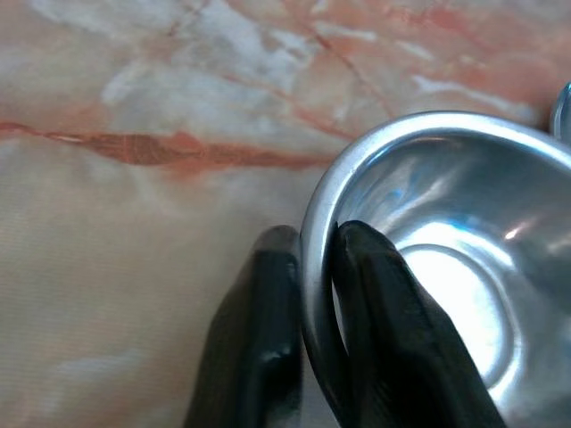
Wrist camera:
Question: Work out which of the surface at (300, 89) and the surface at (531, 221) is closer to the camera.
Answer: The surface at (531, 221).

Question: With the surface at (374, 304) as zero, what's the depth of the surface at (286, 198), in centimeters? Roughly is fine. Write numbers in words.
Answer: Eight centimetres.

Question: Does the surface at (60, 108) lie beyond 30 centimetres of the camera? (Y/N)
Answer: N.

Question: I want to know how far the surface at (86, 245) is from the camera. [centimeters] Roughly is fine. Write numbers in words.
Answer: Twelve centimetres.

